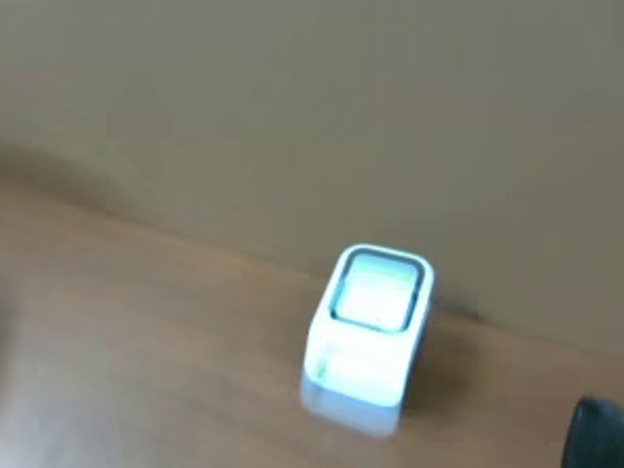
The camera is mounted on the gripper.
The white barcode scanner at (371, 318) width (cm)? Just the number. 8.9
